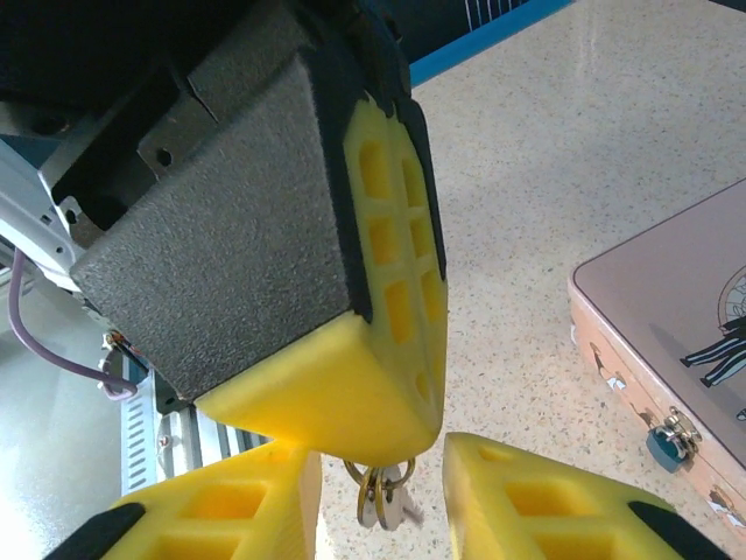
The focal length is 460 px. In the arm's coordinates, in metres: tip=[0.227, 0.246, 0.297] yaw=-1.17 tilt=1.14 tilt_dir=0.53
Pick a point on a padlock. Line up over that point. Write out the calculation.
Padlock: at (666, 443)
Going straight down, the gripper lands at: (381, 454)
Gap right in the image ≈ 0.119 m
Gap up in the image ≈ 0.066 m
Image right, in the arm's axes = (cos(yaw), sin(yaw)) = (cos(-1.17), sin(-1.17)) = (0.390, -0.921)
Image up, in the arm's axes = (-sin(yaw), cos(yaw)) = (0.921, 0.390)
Move = gap right × image right + gap up × image up = 0.119 × (0.390, -0.921) + 0.066 × (0.921, 0.390) = (0.107, -0.084) m
Target = tip + move = (0.227, 0.246) + (0.107, -0.084) = (0.334, 0.162) m
Distance to move = √(0.107² + (-0.084)²) = 0.136 m
Lined up before the move (within 0.02 m)? 0.136 ≥ 0.02, so no
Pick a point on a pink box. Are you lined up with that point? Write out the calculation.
Pink box: at (618, 362)
Going straight down, the gripper lands at: (381, 454)
Gap right in the image ≈ 0.105 m
Gap up in the image ≈ 0.120 m
Image right, in the arm's axes = (cos(yaw), sin(yaw)) = (cos(-1.17), sin(-1.17)) = (0.390, -0.921)
Image up, in the arm's axes = (-sin(yaw), cos(yaw)) = (0.921, 0.390)
Move = gap right × image right + gap up × image up = 0.105 × (0.390, -0.921) + 0.120 × (0.921, 0.390) = (0.151, -0.050) m
Target = tip + move = (0.227, 0.246) + (0.151, -0.050) = (0.378, 0.196) m
Distance to move = √(0.151² + (-0.050)²) = 0.159 m
Lined up (within 0.02 m)? 0.159 ≥ 0.02, so no
